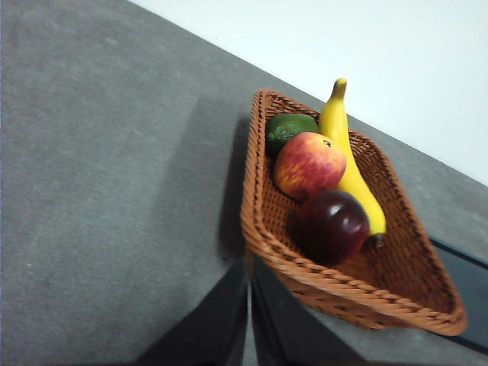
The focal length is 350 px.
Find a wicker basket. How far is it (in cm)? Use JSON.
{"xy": [264, 229], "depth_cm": 22.9}
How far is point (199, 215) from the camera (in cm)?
30.4
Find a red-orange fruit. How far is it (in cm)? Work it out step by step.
Position in the image: (308, 165)
Endpoints: (287, 195), (329, 142)
Apparent size = √((329 − 287)² + (195 − 142)²) = 68 px
Actual size ≈ 6.9 cm
Depth = focal length × actual size ÷ apparent size = 350 × 6.9 ÷ 68 = 35.5 cm
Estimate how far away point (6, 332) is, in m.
0.176
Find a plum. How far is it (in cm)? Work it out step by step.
Position in the image: (333, 225)
Endpoints: (303, 251), (358, 203)
Apparent size = √((358 − 303)² + (251 − 203)²) = 73 px
Actual size ≈ 6.3 cm
Depth = focal length × actual size ÷ apparent size = 350 × 6.3 ÷ 73 = 30.2 cm
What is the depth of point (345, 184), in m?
0.382
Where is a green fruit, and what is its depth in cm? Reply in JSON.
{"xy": [288, 129], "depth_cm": 39.1}
